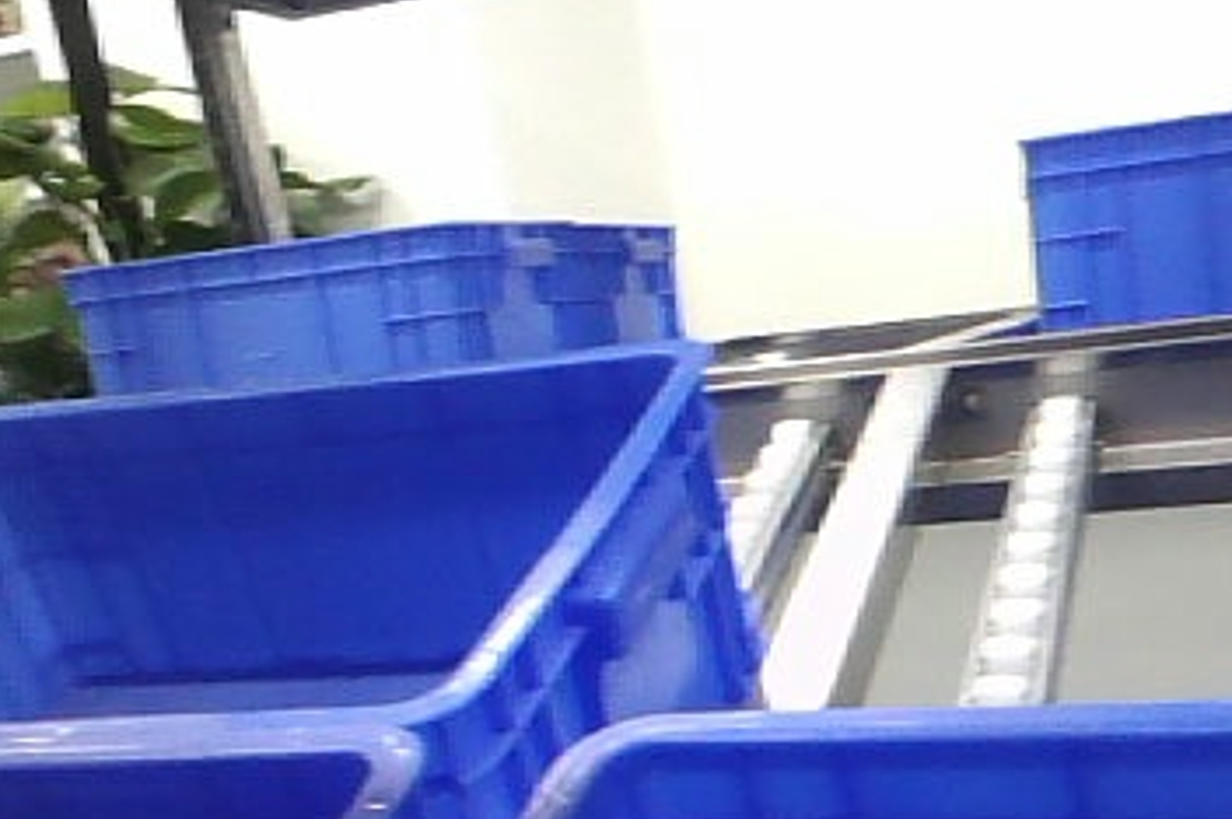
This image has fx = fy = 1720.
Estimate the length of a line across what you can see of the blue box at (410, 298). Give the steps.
Physical size ≈ 66.4 cm
Opposite edges: (84, 339), (671, 267)
Size in pixels = √((671 - 84)² + (339 - 267)²) = 591 px
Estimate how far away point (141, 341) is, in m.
1.69
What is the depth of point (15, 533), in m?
0.93
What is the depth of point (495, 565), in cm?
87.2
